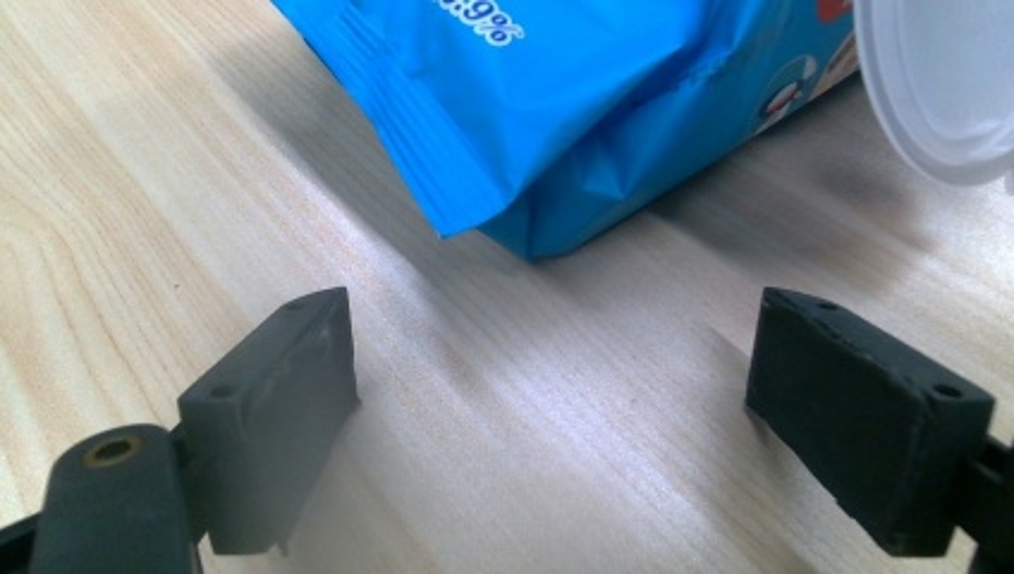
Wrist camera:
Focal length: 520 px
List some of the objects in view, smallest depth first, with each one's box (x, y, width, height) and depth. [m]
- blue plastic snack package: [275, 0, 581, 258], 0.081 m
- white plastic lid: [854, 0, 160, 187], 0.088 m

